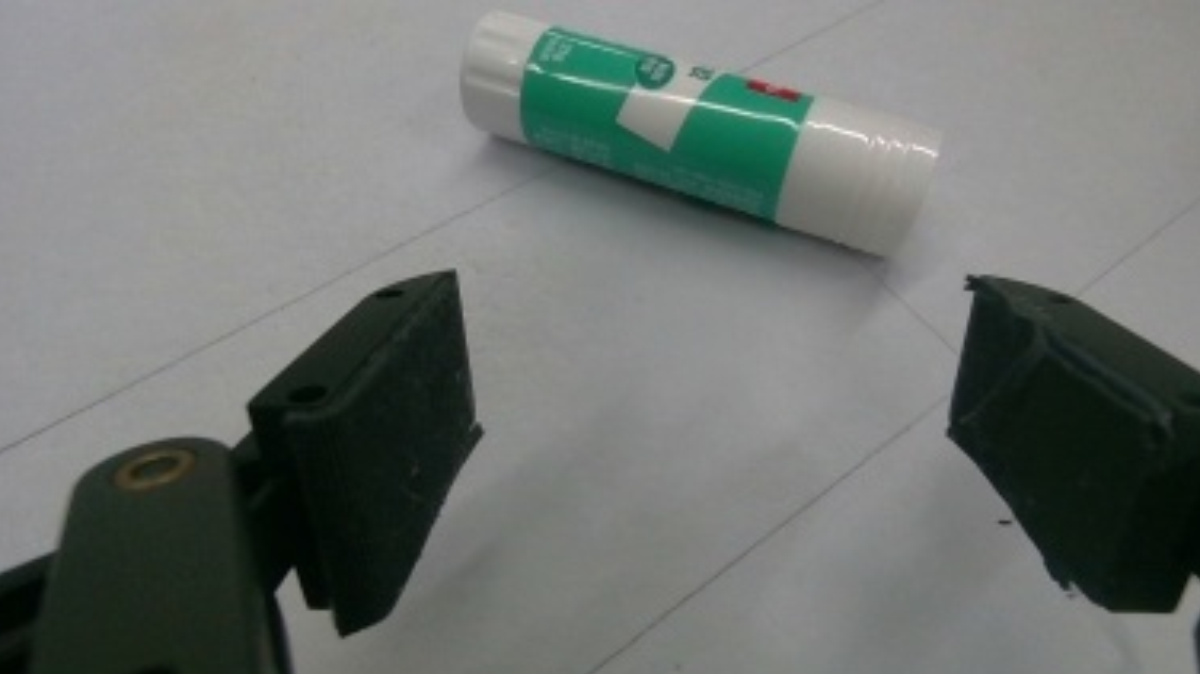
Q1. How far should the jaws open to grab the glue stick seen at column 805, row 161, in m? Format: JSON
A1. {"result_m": 0.024}

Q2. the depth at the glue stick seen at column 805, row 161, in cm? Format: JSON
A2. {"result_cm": 13.0}

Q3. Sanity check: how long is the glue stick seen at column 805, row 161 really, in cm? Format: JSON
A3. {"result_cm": 9.4}

